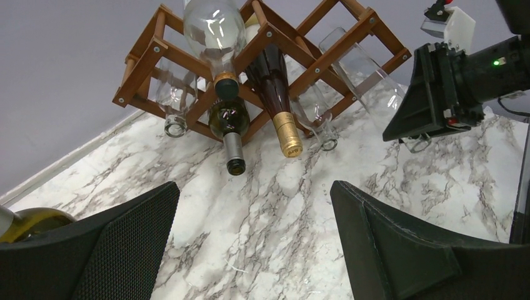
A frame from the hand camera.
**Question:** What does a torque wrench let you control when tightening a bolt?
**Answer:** It lets you control how much turning force is applied to the bolt.

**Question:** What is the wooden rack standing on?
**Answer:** A marble-patterned surface

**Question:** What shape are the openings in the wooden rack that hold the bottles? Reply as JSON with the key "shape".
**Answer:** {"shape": "diamond"}

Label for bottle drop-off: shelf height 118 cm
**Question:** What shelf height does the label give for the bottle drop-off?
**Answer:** 118 cm

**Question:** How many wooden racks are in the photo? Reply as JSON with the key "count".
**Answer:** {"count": 1}

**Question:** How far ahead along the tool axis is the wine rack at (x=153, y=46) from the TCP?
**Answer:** 25.9cm

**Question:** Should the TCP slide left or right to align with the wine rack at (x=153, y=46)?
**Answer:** left

